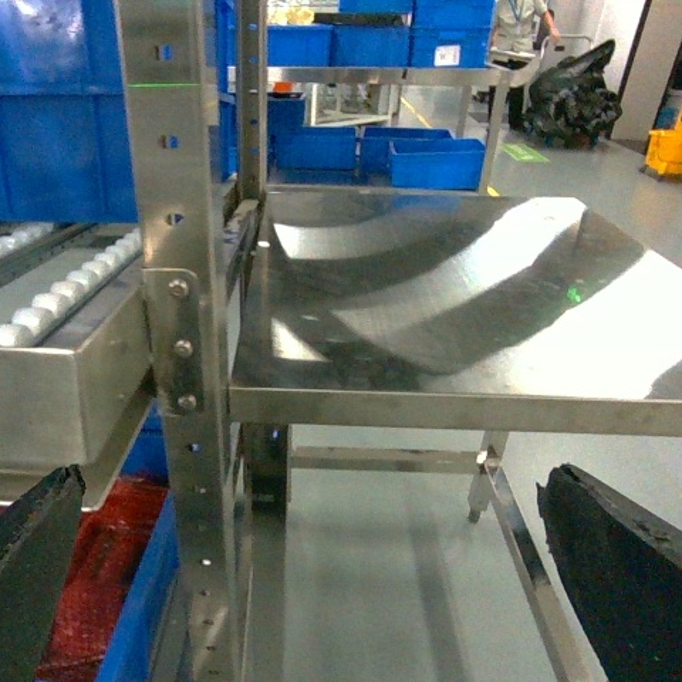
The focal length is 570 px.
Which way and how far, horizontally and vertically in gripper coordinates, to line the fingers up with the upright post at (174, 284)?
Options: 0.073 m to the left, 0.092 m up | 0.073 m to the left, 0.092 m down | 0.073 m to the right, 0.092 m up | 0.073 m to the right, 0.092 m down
0.073 m to the left, 0.092 m down
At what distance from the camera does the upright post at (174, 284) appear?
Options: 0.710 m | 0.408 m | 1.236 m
0.408 m
